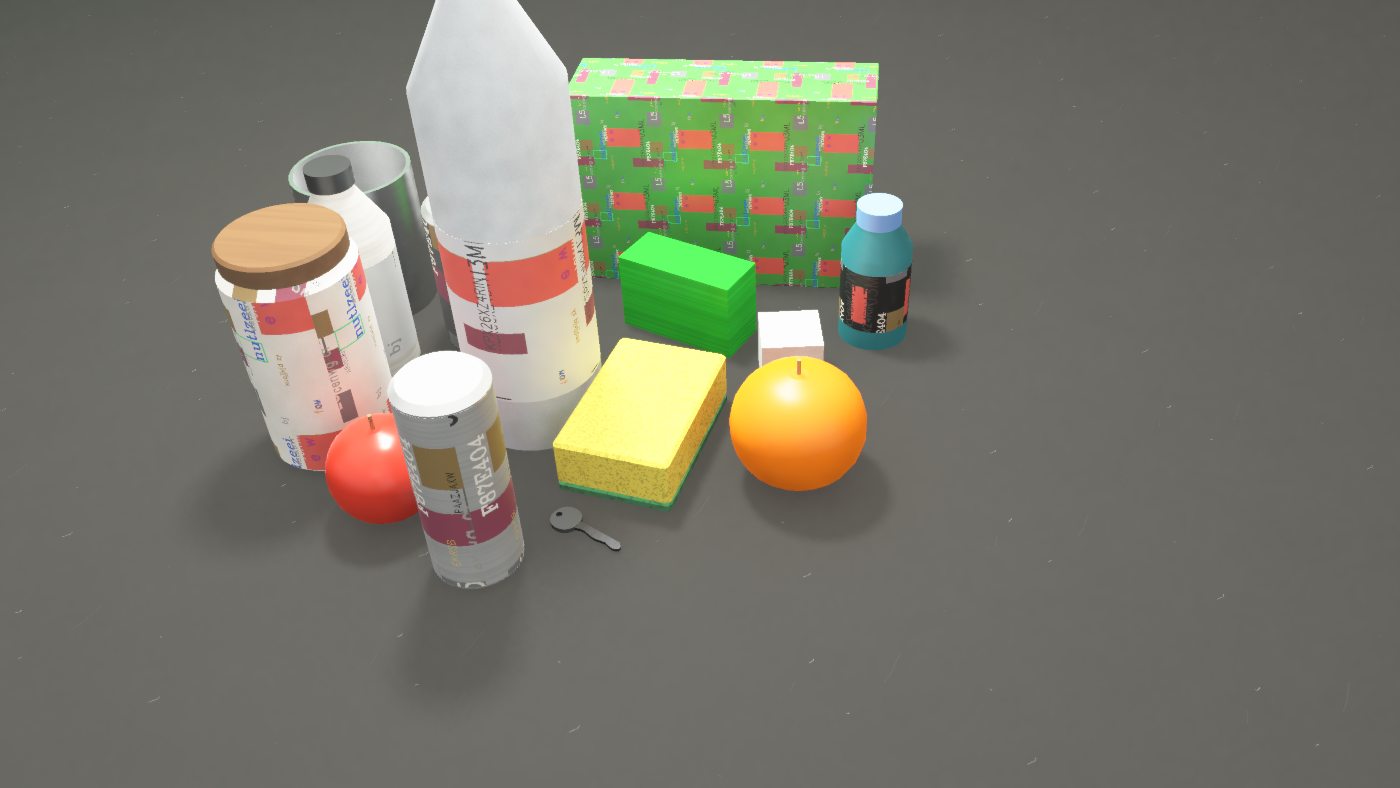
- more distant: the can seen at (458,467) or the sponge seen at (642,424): the sponge
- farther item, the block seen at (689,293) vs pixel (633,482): the block seen at (689,293)
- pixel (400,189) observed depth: 82.6 cm
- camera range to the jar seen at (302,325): 67.1 cm
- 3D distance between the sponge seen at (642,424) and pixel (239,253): 25.1 cm
